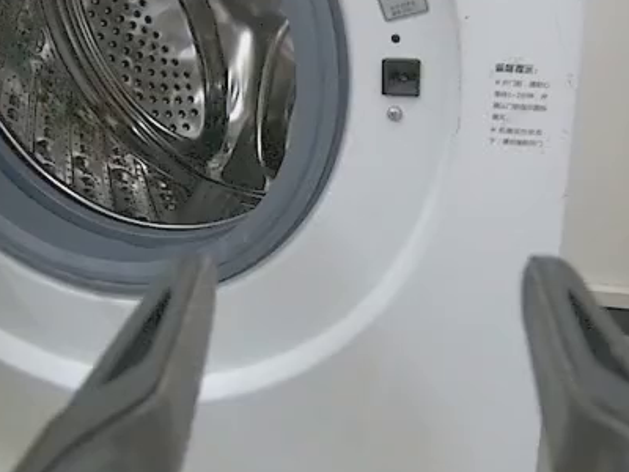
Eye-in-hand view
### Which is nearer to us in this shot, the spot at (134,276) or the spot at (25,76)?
The spot at (134,276).

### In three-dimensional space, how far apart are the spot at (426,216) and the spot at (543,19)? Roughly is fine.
135 millimeters.

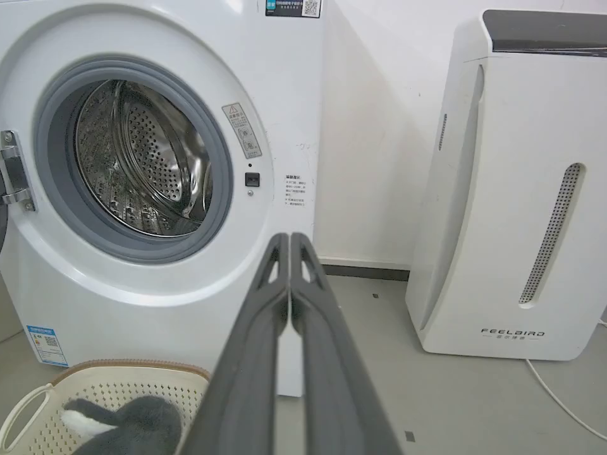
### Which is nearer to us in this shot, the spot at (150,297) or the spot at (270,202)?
The spot at (270,202).

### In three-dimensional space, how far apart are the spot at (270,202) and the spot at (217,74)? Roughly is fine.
195 millimeters.

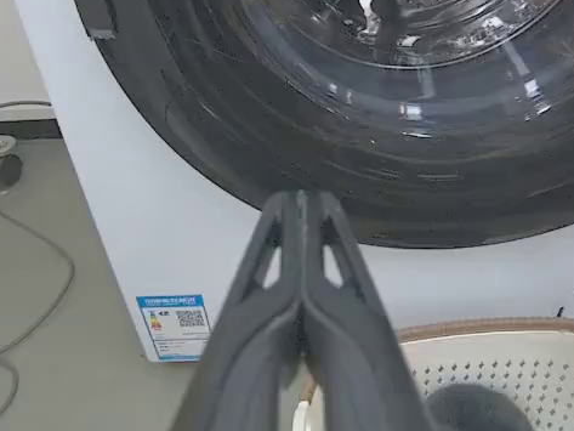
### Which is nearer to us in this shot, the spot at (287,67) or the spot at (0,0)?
The spot at (287,67).

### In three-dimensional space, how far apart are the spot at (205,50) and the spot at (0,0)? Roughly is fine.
726 millimeters.

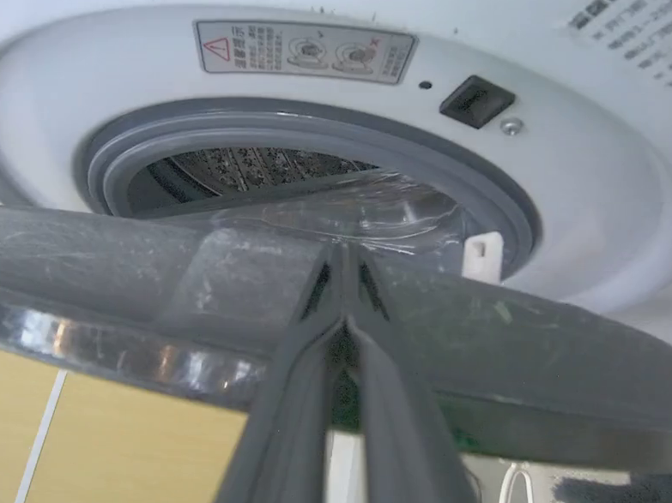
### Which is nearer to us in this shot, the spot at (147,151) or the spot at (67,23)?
The spot at (67,23).

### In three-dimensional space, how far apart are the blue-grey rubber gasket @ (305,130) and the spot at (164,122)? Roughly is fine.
73 millimeters.

